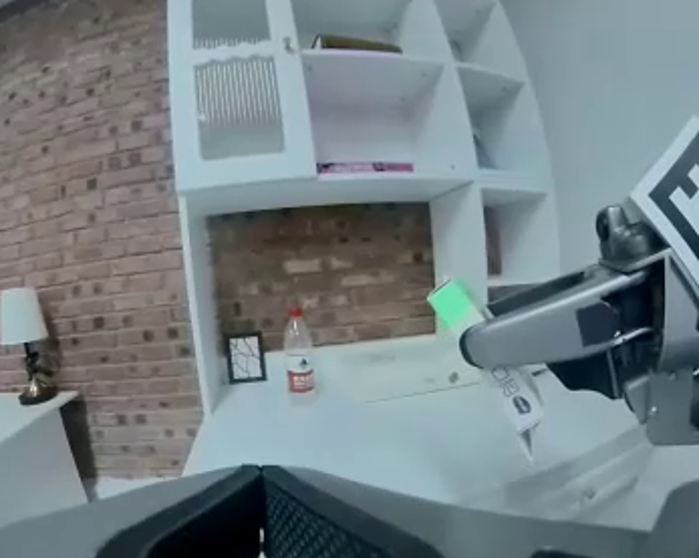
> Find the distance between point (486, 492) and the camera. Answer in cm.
37.7
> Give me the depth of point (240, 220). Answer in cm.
90.0
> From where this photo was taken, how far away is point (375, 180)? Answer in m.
0.724
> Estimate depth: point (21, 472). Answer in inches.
15.0
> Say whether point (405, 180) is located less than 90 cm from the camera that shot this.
yes
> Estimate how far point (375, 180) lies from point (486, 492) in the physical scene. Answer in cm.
64.3
